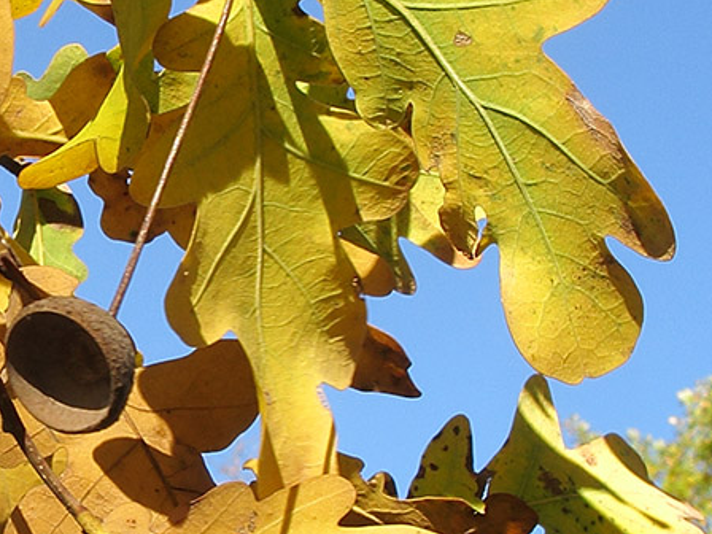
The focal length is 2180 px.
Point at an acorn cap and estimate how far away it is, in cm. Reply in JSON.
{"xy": [70, 364], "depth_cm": 25.0}
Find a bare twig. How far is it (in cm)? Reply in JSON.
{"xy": [205, 69], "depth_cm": 28.2}
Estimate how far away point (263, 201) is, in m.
0.309
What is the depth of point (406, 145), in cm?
30.6
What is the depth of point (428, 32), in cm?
30.4
